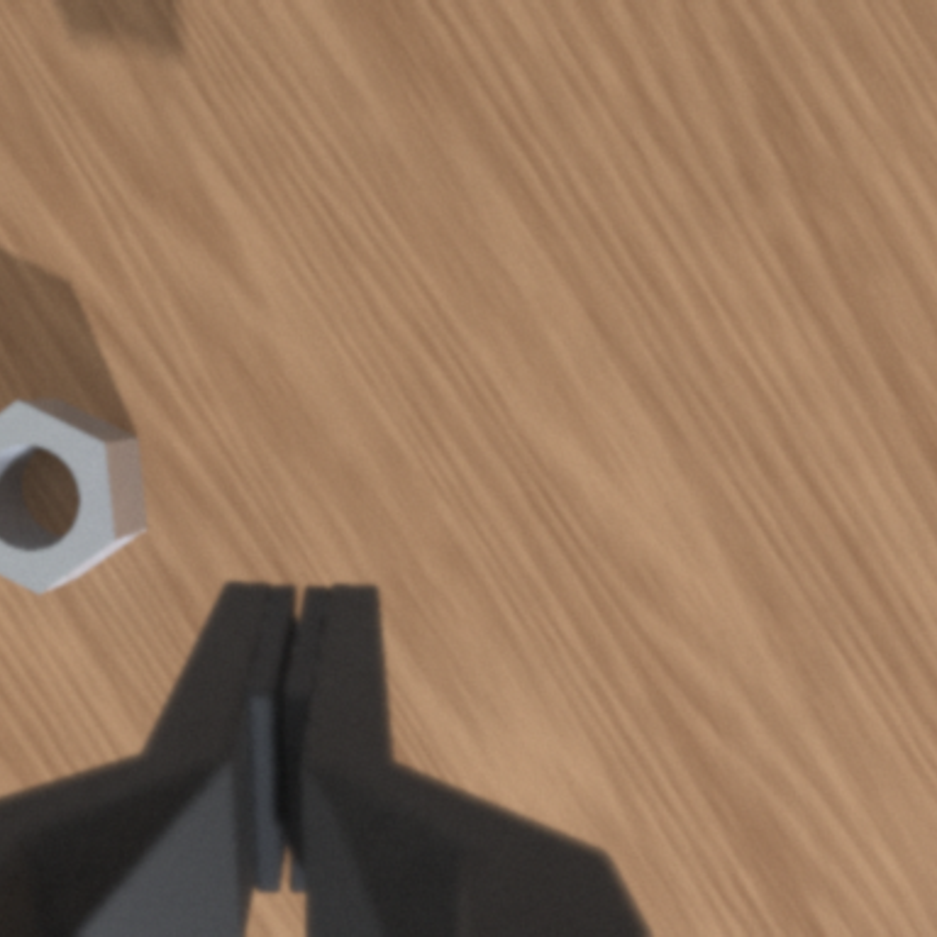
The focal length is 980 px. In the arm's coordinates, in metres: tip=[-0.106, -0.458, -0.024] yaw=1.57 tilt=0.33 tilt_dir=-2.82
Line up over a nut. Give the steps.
Nut: at (3, 511)
Going straight down, the gripper lands at: (371, 579)
Gap right in the picture: about -0.058 m
Gap up in the picture: about 0.009 m
Picture right, in the arm's axes = (cos(yaw), sin(yaw)) = (cos(1.57), sin(1.57)) = (0.001, 1.000)
Picture up, in the arm's axes = (-sin(yaw), cos(yaw)) = (-1.000, 0.001)
Move = gap right * picture right + gap up * picture up = -0.058 * (0.001, 1.000) + 0.009 * (-1.000, 0.001) = (-0.009, -0.058) m
New position = tip + move = (-0.106, -0.458) + (-0.009, -0.058) = (-0.115, -0.516) m
Distance to move = sqrt((-0.009)^2 + (-0.058)^2) = 0.059 m
Lined up already (within 0.02 m)? 0.059 >= 0.02, so no
